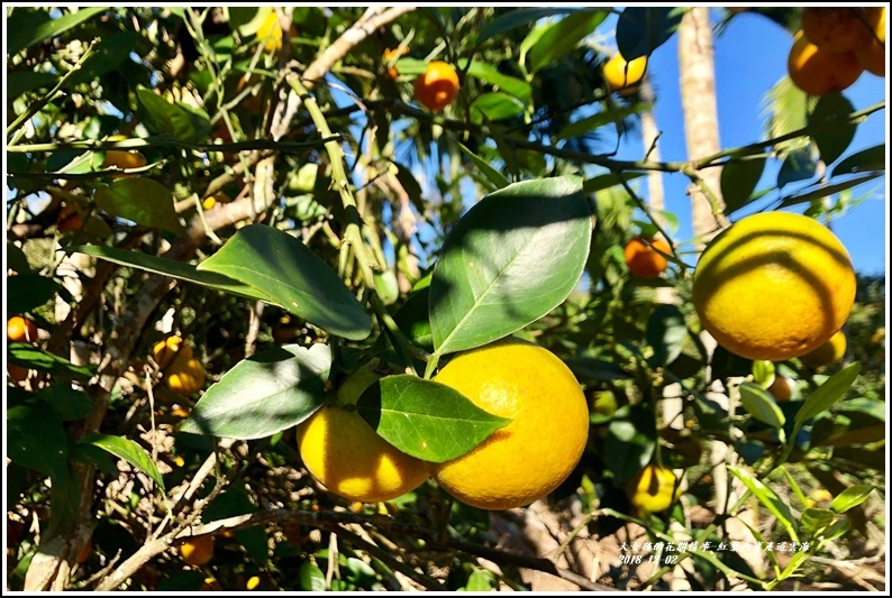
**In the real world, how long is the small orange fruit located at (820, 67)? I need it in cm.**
about 4.4 cm

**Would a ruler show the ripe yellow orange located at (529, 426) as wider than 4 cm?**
yes

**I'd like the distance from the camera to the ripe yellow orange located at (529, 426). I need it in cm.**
about 37.3 cm

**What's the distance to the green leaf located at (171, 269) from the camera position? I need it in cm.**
about 32.5 cm

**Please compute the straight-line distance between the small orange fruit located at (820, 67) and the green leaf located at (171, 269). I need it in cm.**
about 40.6 cm

